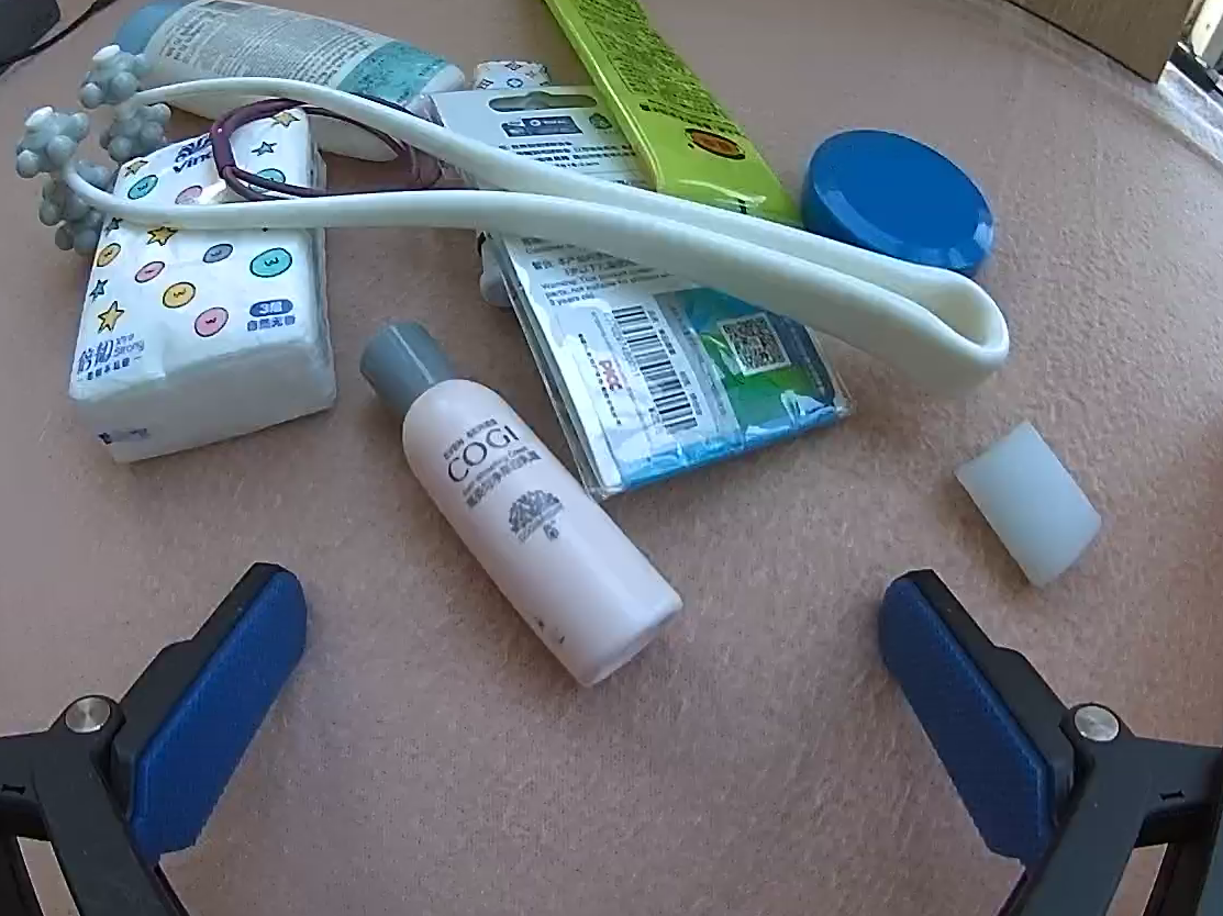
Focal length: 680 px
Question: What's the small pink bottle's width (mm)?
Answer: 19 millimetres

Question: Estimate the real-world distance between the blue round lid at (889, 192) and the small pink bottle at (559, 559). Report lengths in mm.
Answer: 114 millimetres

